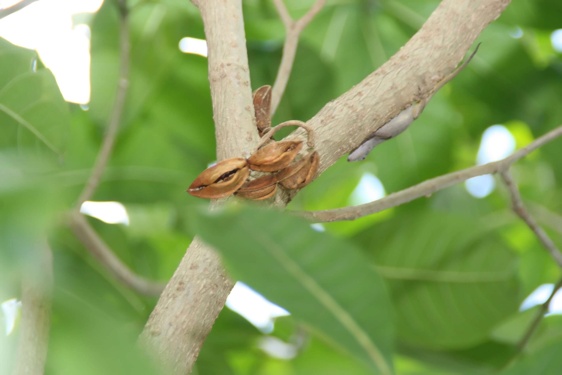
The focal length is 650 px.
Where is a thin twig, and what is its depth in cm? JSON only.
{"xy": [111, 257], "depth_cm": 69.3}
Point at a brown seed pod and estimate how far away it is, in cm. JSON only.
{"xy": [220, 178], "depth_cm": 46.4}
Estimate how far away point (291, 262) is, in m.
0.378
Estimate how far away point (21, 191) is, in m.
0.324
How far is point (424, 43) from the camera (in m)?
0.502
